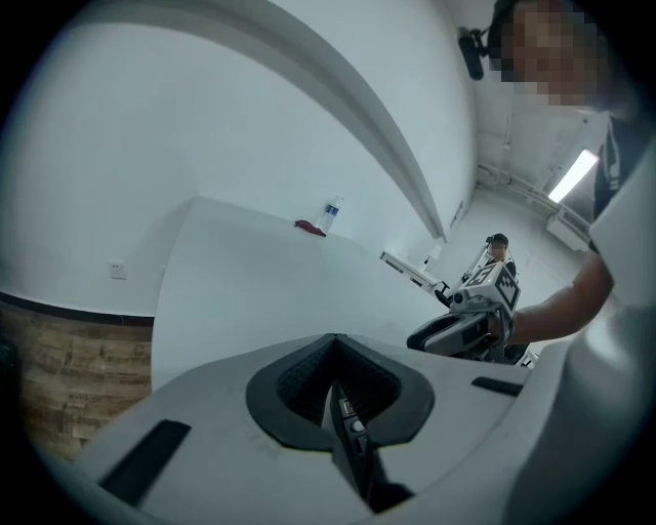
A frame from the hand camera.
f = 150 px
Query: What distance separates point (401, 239) from the camera? A rough figure will do. Answer in a sentence.
Result: From the lens, point (401, 239) is about 143 centimeters away.
Query: Where in the image do you see a small bottle, and how far from the camera (in centimetres)? Write "not visible" for anything that's not in the picture.
Result: (328, 214), 74 centimeters
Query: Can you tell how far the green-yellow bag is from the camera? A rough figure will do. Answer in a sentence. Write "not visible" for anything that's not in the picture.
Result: not visible
